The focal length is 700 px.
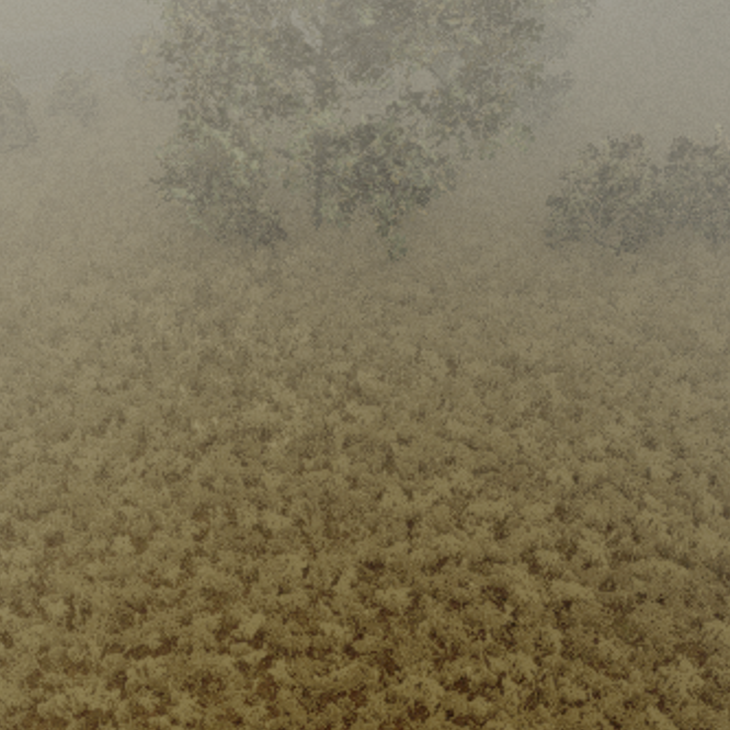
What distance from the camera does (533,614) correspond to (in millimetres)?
12582

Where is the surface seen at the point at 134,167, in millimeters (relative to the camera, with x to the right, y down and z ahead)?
(-8712, -7105, 27322)

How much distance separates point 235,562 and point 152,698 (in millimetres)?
3025

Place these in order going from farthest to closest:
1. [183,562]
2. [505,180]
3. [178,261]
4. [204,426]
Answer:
[505,180], [178,261], [204,426], [183,562]

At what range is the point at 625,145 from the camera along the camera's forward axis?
25.5m

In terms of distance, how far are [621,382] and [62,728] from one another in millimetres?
15798

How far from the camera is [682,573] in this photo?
1366 centimetres

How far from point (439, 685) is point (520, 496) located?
193 inches

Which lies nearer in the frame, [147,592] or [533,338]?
[147,592]

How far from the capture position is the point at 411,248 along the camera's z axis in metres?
25.5

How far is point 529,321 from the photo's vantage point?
21.5 m

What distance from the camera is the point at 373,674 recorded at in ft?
36.7

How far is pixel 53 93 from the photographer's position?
3166cm

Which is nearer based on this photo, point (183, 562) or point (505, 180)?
point (183, 562)

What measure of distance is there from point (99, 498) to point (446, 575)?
7225 mm

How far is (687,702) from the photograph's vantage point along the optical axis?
11.6 metres

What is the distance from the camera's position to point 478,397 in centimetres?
1813

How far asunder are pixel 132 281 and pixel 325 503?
1061 centimetres

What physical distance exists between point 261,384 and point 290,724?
355 inches

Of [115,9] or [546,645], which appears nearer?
[546,645]

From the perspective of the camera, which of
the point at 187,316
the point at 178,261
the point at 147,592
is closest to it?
the point at 147,592

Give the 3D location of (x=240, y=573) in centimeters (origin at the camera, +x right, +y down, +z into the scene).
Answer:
(-244, 408, 1298)

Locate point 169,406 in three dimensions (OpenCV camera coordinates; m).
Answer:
(-4.70, 1.08, 16.53)
